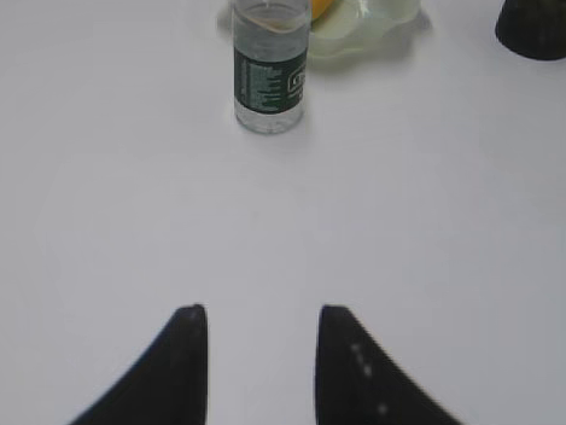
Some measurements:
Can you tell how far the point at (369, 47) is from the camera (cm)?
58.4 cm.
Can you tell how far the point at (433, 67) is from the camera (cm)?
57.0 cm.
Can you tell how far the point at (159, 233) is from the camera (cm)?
42.6 cm.
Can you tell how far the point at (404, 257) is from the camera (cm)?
42.5 cm.
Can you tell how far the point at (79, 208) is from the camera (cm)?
43.6 cm.
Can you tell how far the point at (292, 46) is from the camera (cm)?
43.9 cm.
